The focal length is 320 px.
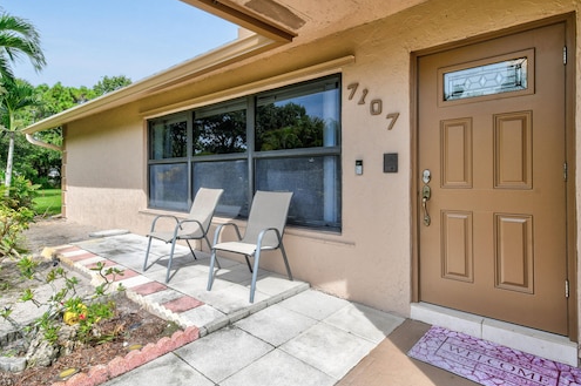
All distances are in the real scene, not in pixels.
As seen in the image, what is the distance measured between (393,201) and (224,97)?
8.84 ft

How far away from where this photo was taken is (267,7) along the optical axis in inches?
98.3

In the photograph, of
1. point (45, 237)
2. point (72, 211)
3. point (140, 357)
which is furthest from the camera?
point (72, 211)

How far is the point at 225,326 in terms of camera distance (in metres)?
2.59

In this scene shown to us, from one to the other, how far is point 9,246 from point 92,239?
202 centimetres

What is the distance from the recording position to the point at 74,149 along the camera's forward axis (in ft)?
27.3

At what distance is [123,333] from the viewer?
246 cm

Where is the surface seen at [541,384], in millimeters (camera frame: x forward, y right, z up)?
(1968, 1434, -1089)

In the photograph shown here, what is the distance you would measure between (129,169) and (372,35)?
17.5 feet

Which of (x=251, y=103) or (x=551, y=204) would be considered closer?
(x=551, y=204)

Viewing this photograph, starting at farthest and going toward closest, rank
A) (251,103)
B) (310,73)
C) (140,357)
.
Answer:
(251,103)
(310,73)
(140,357)

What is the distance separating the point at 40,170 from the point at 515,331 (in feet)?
99.1

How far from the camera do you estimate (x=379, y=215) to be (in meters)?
2.93

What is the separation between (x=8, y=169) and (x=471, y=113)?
16.3 meters

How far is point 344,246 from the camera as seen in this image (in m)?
3.18

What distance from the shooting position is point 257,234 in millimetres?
3572

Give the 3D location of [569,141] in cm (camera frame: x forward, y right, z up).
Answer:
(212, 179, 34)

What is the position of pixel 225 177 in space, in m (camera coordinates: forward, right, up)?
(4.53, -0.92, 0.23)

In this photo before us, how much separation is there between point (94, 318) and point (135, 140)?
4.59 metres

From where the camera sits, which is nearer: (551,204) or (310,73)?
(551,204)

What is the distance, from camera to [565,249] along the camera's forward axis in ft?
7.27

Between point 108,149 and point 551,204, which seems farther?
point 108,149

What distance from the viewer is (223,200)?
15.1ft
